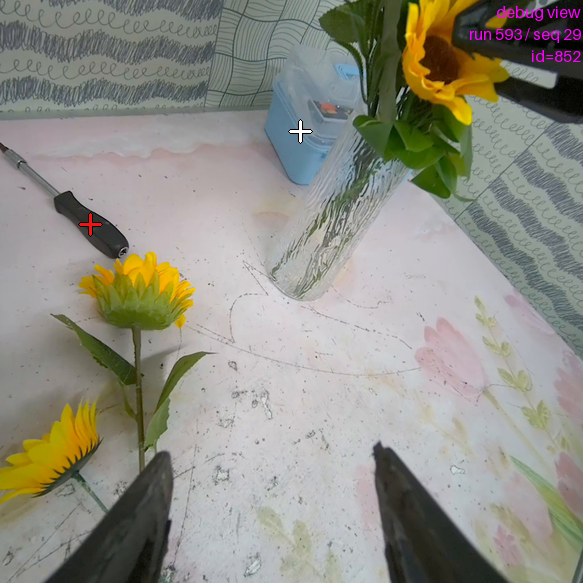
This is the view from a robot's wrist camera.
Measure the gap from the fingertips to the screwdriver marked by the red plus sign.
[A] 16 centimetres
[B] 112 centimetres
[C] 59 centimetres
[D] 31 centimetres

D

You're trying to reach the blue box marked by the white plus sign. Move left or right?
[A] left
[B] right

B

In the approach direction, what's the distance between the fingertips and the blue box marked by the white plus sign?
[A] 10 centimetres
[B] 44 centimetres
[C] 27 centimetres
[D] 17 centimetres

B

